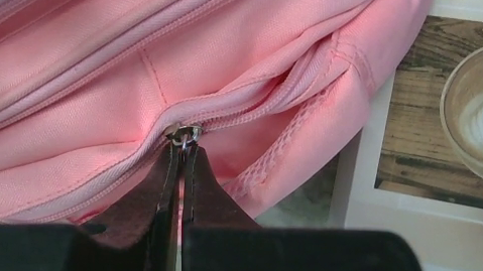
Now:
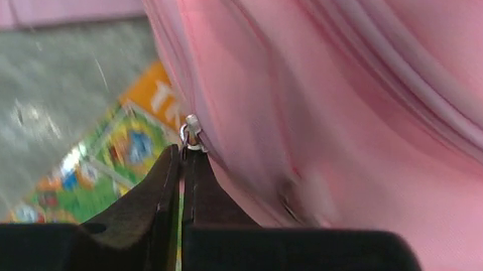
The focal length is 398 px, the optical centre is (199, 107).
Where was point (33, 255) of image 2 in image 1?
on the gripper
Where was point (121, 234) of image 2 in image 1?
on the gripper
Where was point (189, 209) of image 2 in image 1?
on the gripper
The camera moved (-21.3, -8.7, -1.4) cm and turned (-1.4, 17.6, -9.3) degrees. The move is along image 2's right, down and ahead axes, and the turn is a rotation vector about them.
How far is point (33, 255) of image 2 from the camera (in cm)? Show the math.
Same point in image 1: it moves with the camera, so can't triangulate
Depth by eye: about 3.2 cm
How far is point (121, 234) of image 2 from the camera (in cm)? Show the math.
Same point in image 1: it moves with the camera, so can't triangulate
Depth by eye: about 7.2 cm
